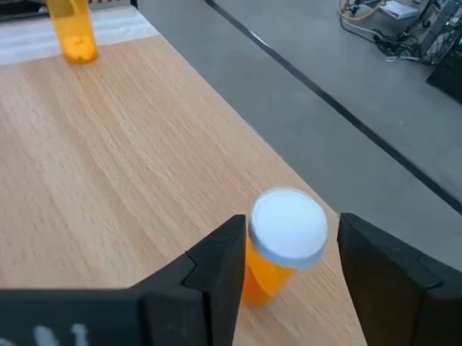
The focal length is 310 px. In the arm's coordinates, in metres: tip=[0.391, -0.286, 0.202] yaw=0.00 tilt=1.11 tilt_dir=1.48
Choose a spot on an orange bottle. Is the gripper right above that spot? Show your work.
Orange bottle: pixel (274, 260)
Going straight down, the gripper lands at: (294, 228)
Gap right in the picture ~ -0.007 m
Gap up in the picture ~ -0.013 m
Picture right, in the arm's axes = (cos(yaw), sin(yaw)) = (cos(0.00), sin(0.00)) = (1.000, 0.000)
Picture up, in the arm's axes = (-sin(yaw), cos(yaw)) = (0.000, 1.000)
Move = gap right * picture right + gap up * picture up = -0.007 * (1.000, 0.000) + (-0.013) * (0.000, 1.000) = (-0.007, -0.013) m
New position = tip + move = (0.391, -0.286) + (-0.007, -0.013) = (0.384, -0.299) m
Distance to move = sqrt((-0.007)**2 + (-0.013)**2) = 0.015 m
Lined up (within 0.02 m)? 0.015 < 0.02, so yes
